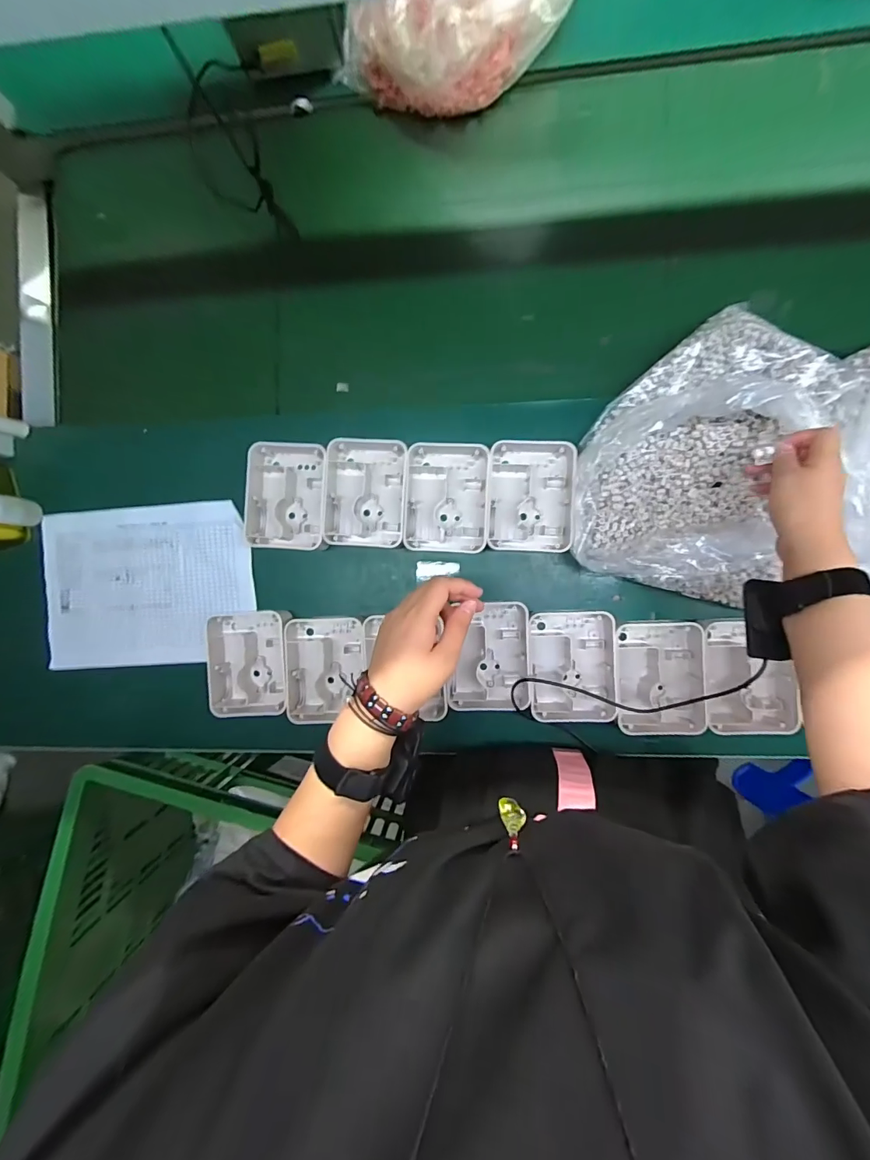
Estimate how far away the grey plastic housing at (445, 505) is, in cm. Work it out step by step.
Endpoints: (445, 444), (445, 553)
Physical span ~ 13.4 cm
Span in pixels = 553 - 444 = 109 px
Focal length ~ 450 px
Distance = focal length * physical span / span in pixels = 450 * 13.4 / 109 = 55.3 cm
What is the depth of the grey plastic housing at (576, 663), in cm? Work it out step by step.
Endpoints: (573, 611), (573, 723)
Physical span ~ 13.5 cm
Span in pixels = 723 - 611 = 112 px
Distance = focal length * physical span / span in pixels = 450 * 13.5 / 112 = 54.2 cm
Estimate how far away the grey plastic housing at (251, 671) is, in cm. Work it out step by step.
Endpoints: (247, 612), (246, 717)
Physical span ~ 13.5 cm
Span in pixels = sqrt((247 - 246)**2 + (717 - 612)**2) = 105 px
Distance = focal length * physical span / span in pixels = 450 * 13.5 / 105 = 57.9 cm
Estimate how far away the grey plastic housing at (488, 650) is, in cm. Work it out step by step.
Endpoints: (488, 602), (488, 711)
Physical span ~ 13.4 cm
Span in pixels = 711 - 602 = 109 px
Distance = focal length * physical span / span in pixels = 450 * 13.4 / 109 = 55.3 cm
